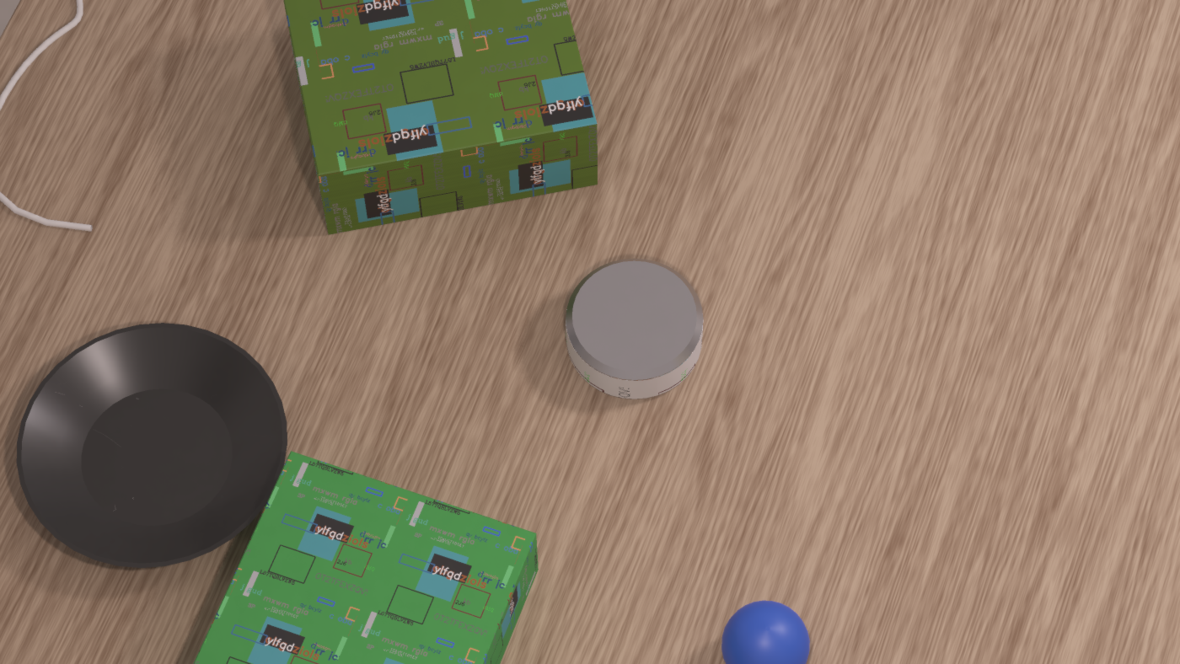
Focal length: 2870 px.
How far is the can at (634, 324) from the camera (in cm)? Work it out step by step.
Actual span ≈ 8.9 cm
Opposite edges: (634, 259), (634, 398)
Span in the image = 398 - 259 = 139 px
Depth = focal length * actual span / span in the image = 2870 * 8.9 / 139 = 183.8 cm
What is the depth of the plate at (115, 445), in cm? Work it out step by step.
Actual span ≈ 16.4 cm
Opposite edges: (17, 445), (286, 445)
Span in the image = 286 - 17 = 269 px
Depth = focal length * actual span / span in the image = 2870 * 16.4 / 269 = 175.0 cm
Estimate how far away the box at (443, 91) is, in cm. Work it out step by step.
Actual span ≈ 17.6 cm
Opposite edges: (305, 117), (581, 66)
Span in the image = sqrt((581 - 305)^2 + (117 - 66)^2) = 281 px
Depth = focal length * actual span / span in the image = 2870 * 17.6 / 281 = 179.8 cm
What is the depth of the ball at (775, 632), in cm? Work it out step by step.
Actual span ≈ 4.9 cm
Opposite edges: (723, 632), (807, 632)
Span in the image = 807 - 723 = 84 px
Depth = focal length * actual span / span in the image = 2870 * 4.9 / 84 = 167.4 cm
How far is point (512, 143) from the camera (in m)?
1.788
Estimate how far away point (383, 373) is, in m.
1.794
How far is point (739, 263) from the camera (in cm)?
182.8
